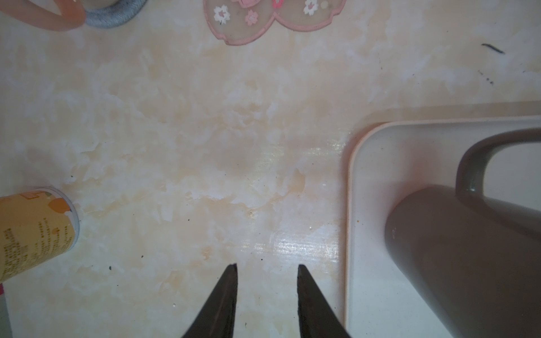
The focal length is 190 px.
Test item: indicate whether the blue-grey coaster near (111, 17) is located left or right of the gripper.
[A] right
[B] left
B
From the tips of the fingers, how far forward along the approach axis is the blue-grey coaster near (111, 17)?
[A] 11.1 in
[B] 5.9 in
B
